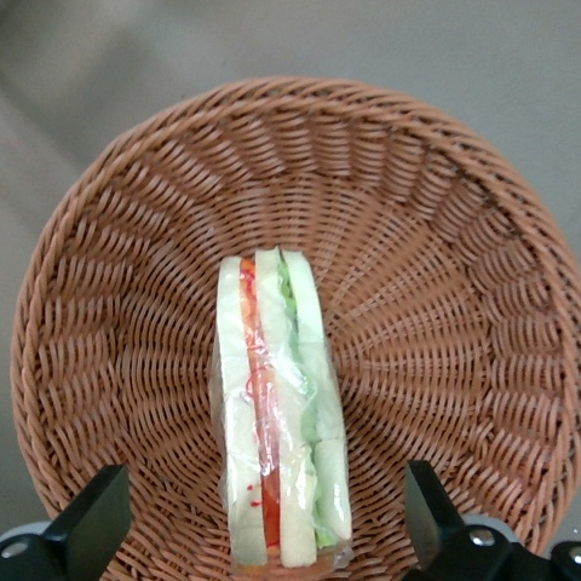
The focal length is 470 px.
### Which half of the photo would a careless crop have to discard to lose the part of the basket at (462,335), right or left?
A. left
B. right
B.

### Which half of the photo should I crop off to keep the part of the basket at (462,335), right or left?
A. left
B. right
A.

